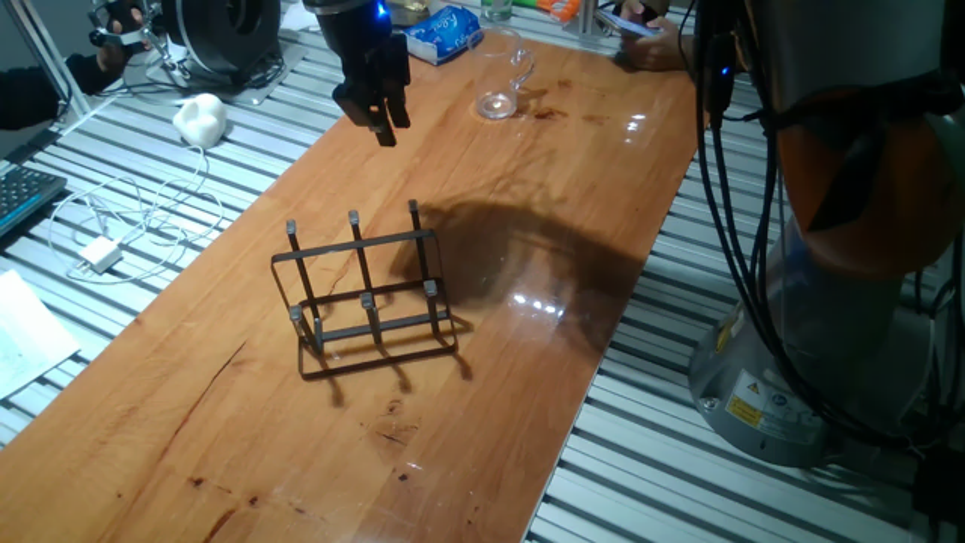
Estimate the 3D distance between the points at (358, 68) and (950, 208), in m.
0.56
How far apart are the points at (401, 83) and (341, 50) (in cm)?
10.3
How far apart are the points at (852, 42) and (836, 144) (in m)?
0.07
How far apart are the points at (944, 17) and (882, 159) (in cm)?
9.6
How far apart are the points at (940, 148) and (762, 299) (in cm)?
25.1
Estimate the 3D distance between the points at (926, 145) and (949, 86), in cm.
4.1
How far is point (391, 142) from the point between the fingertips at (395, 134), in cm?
2.7
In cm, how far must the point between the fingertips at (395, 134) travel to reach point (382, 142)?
3.3
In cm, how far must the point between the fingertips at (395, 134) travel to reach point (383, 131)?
3.8
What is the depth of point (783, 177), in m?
0.53
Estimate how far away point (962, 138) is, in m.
0.47
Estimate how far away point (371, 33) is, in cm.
72.5
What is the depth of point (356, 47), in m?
0.73
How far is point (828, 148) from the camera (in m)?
0.49
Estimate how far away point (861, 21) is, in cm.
45.5
